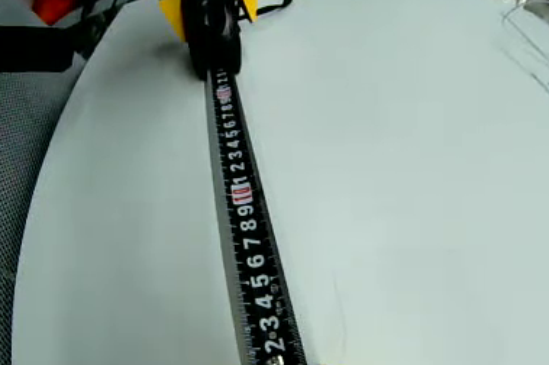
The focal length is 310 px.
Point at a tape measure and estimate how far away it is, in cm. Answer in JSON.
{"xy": [267, 325], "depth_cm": 12.9}
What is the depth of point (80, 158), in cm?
20.1
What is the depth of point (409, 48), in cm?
26.9
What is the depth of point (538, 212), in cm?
16.7
